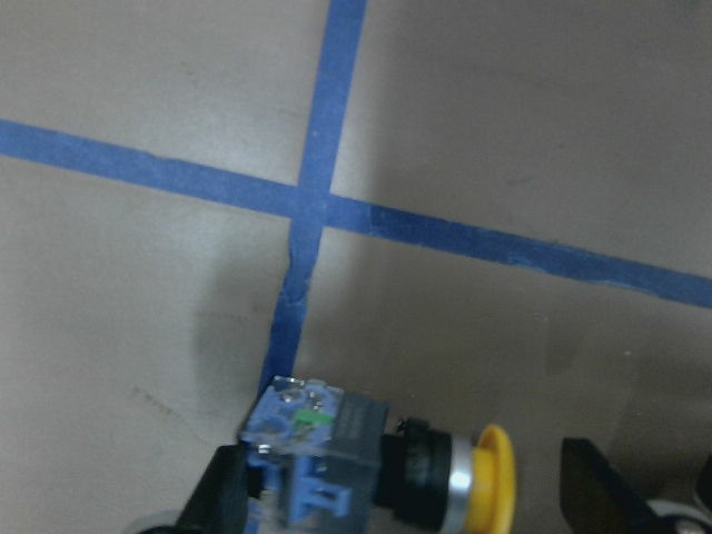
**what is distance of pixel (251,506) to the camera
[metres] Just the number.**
0.147

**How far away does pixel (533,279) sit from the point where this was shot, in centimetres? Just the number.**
16.9

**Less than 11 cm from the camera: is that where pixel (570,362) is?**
No

